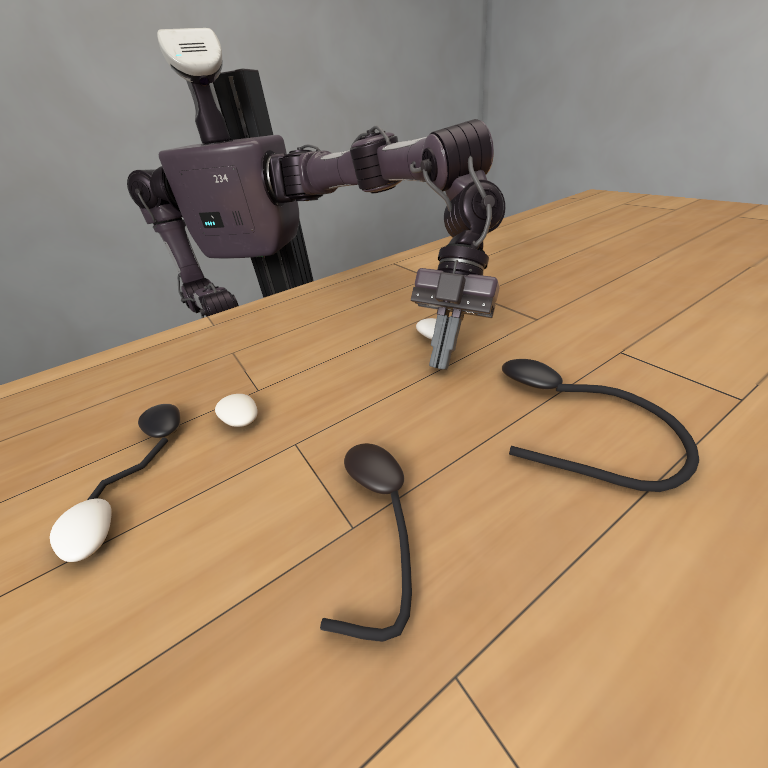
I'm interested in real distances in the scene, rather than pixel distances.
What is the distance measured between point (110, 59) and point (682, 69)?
8.303ft

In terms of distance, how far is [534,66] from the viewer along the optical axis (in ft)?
7.305

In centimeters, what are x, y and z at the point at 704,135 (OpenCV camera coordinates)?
(151.1, -117.1, 173.9)

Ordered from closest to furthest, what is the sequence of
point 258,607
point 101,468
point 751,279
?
point 258,607
point 101,468
point 751,279

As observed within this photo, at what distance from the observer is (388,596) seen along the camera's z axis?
0.976ft

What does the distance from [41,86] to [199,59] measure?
4.169 ft

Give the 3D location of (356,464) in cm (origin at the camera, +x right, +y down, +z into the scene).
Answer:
(-2.8, 8.3, 38.1)

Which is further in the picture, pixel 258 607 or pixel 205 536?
pixel 205 536

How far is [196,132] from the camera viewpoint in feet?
5.904

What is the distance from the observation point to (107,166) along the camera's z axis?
1679mm

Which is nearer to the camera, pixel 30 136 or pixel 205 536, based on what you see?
pixel 205 536

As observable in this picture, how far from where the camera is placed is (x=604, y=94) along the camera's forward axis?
1995 millimetres

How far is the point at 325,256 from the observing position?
246.3 cm

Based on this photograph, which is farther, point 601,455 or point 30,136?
point 30,136

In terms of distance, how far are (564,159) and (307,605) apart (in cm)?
281.6

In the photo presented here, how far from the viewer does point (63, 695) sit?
0.267 m

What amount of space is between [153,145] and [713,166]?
265.4 cm

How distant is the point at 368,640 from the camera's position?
0.900ft

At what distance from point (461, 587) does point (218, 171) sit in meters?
1.030

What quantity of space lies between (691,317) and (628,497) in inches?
15.86

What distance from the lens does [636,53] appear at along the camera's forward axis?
5.969 ft

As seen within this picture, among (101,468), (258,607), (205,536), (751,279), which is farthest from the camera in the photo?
(751,279)

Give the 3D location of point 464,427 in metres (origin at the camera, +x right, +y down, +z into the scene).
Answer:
(0.096, 0.052, 0.439)
